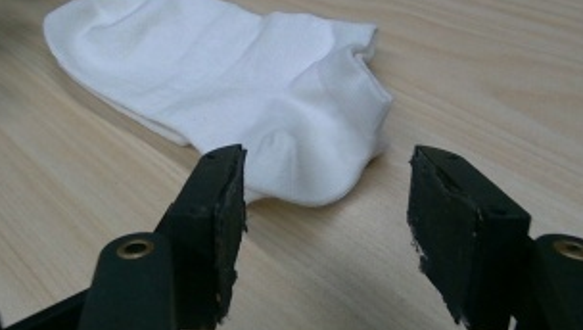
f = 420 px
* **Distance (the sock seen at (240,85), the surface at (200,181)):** 4.0 in
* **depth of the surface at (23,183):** 6.9 in
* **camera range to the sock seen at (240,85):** 6.9 in
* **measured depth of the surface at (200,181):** 3.2 in
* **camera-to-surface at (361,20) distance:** 8.0 in
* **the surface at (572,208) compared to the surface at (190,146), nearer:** the surface at (572,208)
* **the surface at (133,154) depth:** 6.9 in
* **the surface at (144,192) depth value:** 6.4 in
